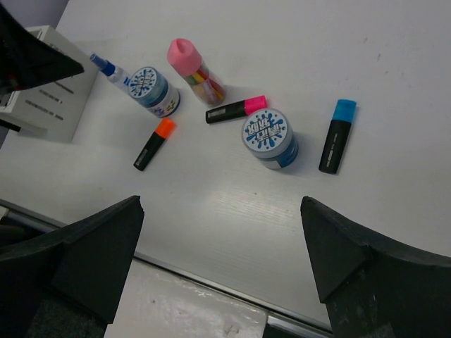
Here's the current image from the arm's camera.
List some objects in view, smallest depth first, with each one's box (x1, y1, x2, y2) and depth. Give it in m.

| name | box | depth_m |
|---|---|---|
| blue highlighter | [319, 99, 357, 174] | 0.370 |
| pink highlighter | [167, 38, 226, 107] | 0.371 |
| pink highlighter | [206, 96, 268, 124] | 0.436 |
| white glue bottle | [89, 54, 130, 95] | 0.470 |
| orange highlighter | [134, 118, 176, 171] | 0.492 |

